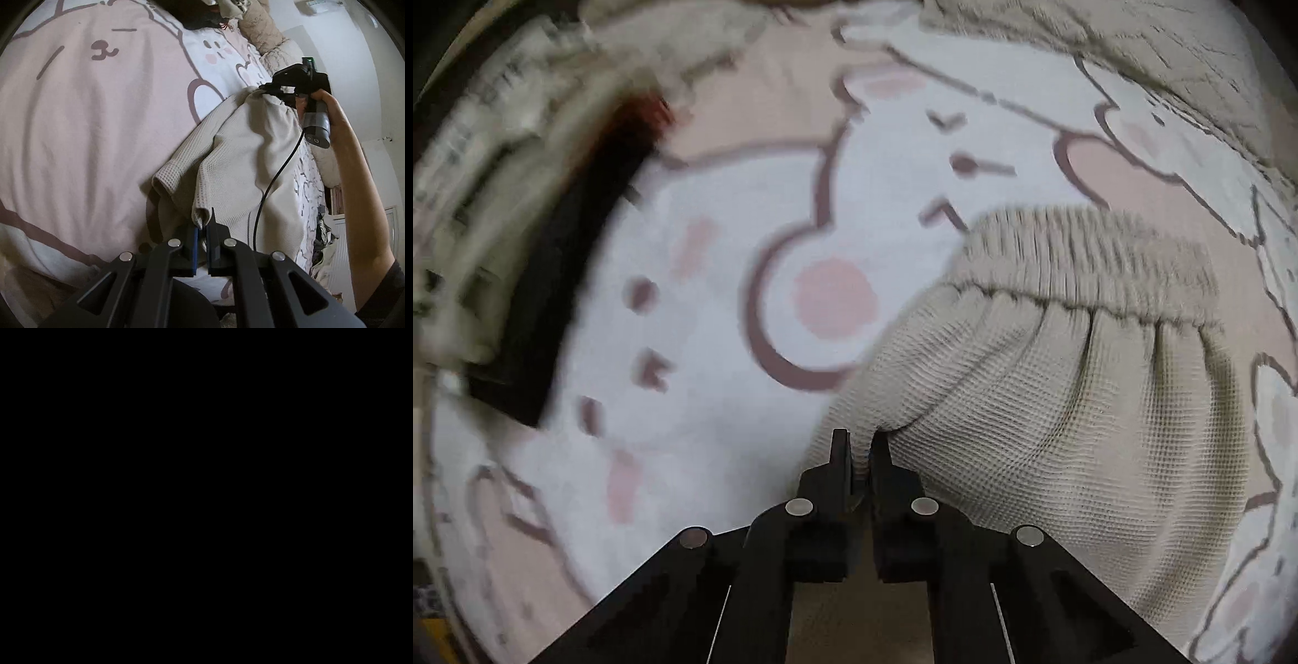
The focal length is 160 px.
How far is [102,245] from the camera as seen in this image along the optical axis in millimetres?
96

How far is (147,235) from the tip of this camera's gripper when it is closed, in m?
0.05

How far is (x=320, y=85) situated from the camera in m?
0.18

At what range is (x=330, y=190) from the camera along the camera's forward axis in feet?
4.00

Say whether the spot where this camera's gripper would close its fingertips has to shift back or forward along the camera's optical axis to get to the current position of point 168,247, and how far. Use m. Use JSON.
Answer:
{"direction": "back", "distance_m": 0.059}

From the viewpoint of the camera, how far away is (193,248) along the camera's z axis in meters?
0.07

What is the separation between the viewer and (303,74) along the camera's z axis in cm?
18.7

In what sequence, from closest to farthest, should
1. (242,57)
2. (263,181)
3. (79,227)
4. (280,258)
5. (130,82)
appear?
(280,258), (79,227), (130,82), (263,181), (242,57)

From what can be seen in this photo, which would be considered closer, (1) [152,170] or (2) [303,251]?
(1) [152,170]

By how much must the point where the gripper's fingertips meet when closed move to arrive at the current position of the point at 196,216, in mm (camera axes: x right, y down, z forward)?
(-3, -5, -26)

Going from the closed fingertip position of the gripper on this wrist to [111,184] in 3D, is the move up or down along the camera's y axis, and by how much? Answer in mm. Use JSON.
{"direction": "up", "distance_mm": 26}

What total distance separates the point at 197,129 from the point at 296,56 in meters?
0.92

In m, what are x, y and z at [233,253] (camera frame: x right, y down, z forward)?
(0.016, 0.040, 0.069)

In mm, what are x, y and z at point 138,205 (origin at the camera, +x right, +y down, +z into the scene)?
(-54, 27, 124)

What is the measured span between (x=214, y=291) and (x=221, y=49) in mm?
536

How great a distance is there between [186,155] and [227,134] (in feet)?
0.27

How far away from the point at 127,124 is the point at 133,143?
1.9 centimetres

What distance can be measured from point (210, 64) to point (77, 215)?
1.091ft

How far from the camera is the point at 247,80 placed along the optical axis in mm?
378

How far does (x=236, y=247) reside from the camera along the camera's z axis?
0.07 m

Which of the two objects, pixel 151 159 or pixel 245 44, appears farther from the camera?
pixel 245 44

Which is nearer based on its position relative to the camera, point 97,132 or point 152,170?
point 97,132

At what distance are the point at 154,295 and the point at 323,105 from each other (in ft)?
1.01

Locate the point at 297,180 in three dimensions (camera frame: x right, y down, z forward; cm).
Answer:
(36.2, 2.6, 51.2)

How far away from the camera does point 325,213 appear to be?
83.9 centimetres

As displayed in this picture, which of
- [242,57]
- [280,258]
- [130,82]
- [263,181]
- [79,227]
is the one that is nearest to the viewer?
[280,258]

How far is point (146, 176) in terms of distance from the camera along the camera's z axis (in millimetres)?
133
